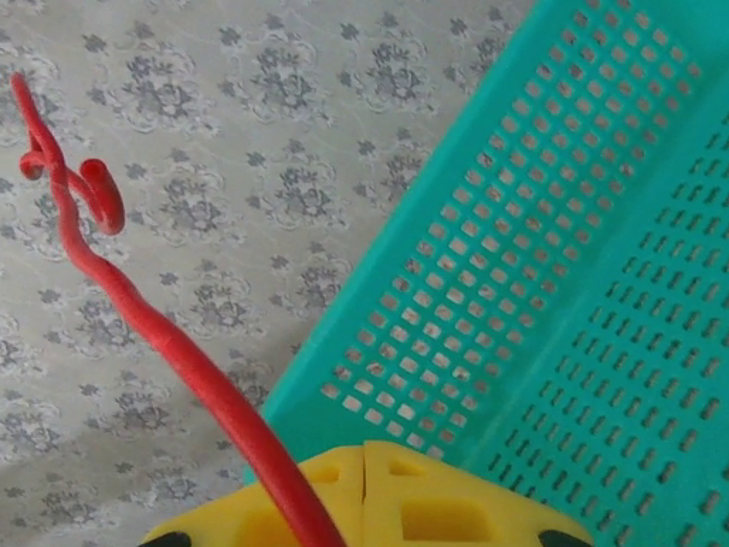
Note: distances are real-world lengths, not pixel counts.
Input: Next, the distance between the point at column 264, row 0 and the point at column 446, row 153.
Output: 20 centimeters
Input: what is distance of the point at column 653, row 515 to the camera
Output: 21 centimeters
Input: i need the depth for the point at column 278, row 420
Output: 27 centimeters
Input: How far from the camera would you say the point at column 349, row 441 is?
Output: 28 centimeters
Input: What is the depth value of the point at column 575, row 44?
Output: 27 centimeters
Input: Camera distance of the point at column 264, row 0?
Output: 37 centimeters
